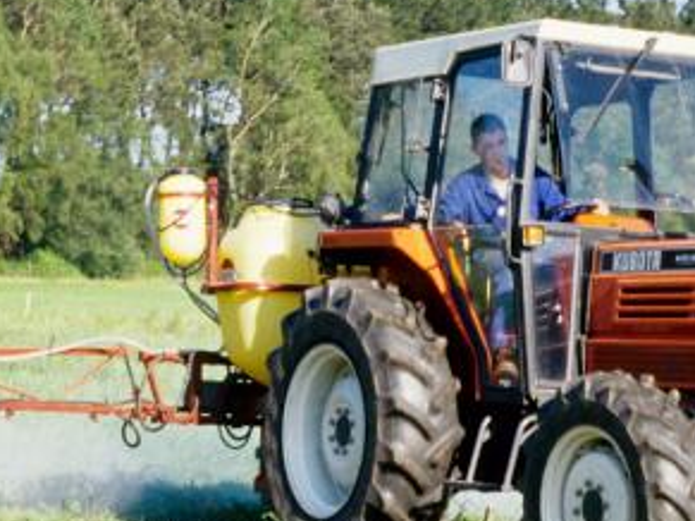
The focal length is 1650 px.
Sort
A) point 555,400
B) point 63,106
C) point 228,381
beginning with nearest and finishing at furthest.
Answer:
point 555,400 < point 228,381 < point 63,106

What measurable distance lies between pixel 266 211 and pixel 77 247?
2579 inches

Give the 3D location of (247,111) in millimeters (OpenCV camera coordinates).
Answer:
(-4585, -6814, 75272)

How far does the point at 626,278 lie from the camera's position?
8487 millimetres

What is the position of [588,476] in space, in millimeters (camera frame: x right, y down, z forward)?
(1140, 1024, 7853)

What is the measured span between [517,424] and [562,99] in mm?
1767

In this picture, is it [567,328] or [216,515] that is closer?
[567,328]

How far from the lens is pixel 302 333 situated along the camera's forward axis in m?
9.60

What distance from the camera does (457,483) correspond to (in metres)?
8.78

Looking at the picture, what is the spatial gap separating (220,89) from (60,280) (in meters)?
15.2

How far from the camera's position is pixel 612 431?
7581 mm

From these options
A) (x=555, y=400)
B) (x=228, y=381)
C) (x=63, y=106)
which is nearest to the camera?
(x=555, y=400)

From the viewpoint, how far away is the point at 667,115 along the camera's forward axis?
9.02m

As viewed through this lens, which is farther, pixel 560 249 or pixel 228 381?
pixel 228 381

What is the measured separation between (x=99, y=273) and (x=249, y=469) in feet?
206

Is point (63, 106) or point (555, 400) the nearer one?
point (555, 400)

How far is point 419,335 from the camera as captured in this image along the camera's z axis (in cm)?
893

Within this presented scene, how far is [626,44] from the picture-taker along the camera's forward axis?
8952mm

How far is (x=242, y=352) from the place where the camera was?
34.5ft

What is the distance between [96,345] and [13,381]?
8960mm

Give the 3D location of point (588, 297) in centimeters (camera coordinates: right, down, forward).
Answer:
(126, 19, 869)

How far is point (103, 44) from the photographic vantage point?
79492mm

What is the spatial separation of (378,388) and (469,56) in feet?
6.42
